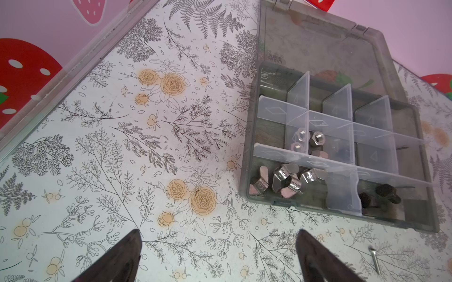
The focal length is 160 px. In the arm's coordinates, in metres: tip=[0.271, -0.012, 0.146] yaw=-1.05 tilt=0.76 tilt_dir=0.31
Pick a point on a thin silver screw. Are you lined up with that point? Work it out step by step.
Thin silver screw: pixel (375, 258)
Spot straight below the gripper: (202, 211)
Error right in the picture ≈ 0.273 m
Error up in the picture ≈ -0.073 m
Picture right, in the arm's axes = (cos(yaw), sin(yaw)) = (cos(-1.05), sin(-1.05)) = (0.498, -0.867)
Picture up, in the arm's axes = (-sin(yaw), cos(yaw)) = (0.867, 0.498)
Move = error right × picture right + error up × picture up = 0.273 × (0.498, -0.867) + (-0.073) × (0.867, 0.498) = (0.073, -0.273) m
New position = tip + move = (0.271, -0.012) + (0.073, -0.273) = (0.344, -0.285) m
Distance to move = √(0.073² + (-0.273)²) = 0.283 m
Lined up (within 0.02 m)? 0.283 ≥ 0.02, so no
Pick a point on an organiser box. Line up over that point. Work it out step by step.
Organiser box: pixel (269, 129)
Spot straight below the gripper: (202, 211)
Error right in the picture ≈ 0.111 m
Error up in the picture ≈ 0.121 m
Picture right, in the arm's axes = (cos(yaw), sin(yaw)) = (cos(-1.05), sin(-1.05)) = (0.498, -0.867)
Picture up, in the arm's axes = (-sin(yaw), cos(yaw)) = (0.867, 0.498)
Move = error right × picture right + error up × picture up = 0.111 × (0.498, -0.867) + 0.121 × (0.867, 0.498) = (0.160, -0.036) m
New position = tip + move = (0.271, -0.012) + (0.160, -0.036) = (0.431, -0.048) m
Distance to move = √(0.160² + (-0.036)²) = 0.164 m
Already lined up (within 0.02 m)? 0.164 ≥ 0.02, so no
